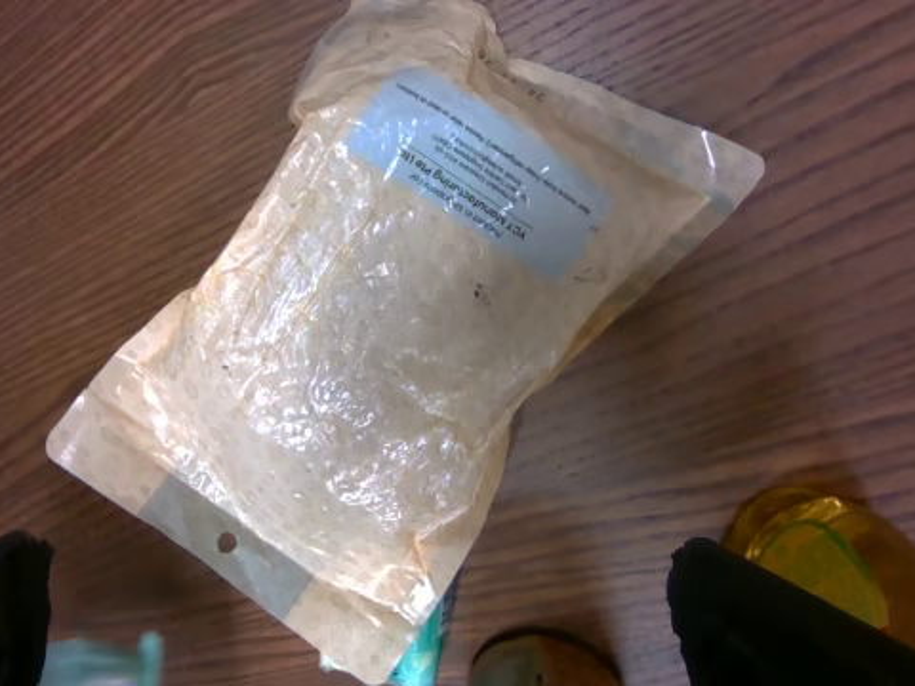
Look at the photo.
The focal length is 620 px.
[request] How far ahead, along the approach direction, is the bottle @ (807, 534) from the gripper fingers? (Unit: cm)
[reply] Close to 8.1 centimetres.
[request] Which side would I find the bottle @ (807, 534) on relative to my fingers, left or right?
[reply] Right!
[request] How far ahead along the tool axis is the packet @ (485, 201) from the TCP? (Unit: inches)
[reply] 4.6 inches forward.
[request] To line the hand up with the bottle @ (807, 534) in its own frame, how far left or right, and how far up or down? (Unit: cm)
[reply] The sideways and vertical offset from the gripper's axis to the bottle @ (807, 534) is 13.7 centimetres right and 6.6 centimetres down.
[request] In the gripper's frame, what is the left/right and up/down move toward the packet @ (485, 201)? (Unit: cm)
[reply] To line the gripper up with the packet @ (485, 201) in its own frame, it should move 3.2 centimetres right and 3.2 centimetres up.
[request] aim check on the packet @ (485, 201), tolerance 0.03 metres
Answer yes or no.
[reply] No
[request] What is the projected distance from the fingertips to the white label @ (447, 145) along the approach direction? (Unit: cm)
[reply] Estimated 11.9 centimetres.
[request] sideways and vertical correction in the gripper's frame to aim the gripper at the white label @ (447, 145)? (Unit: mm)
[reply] It's 20 millimetres right and 48 millimetres up in the gripper's frame.
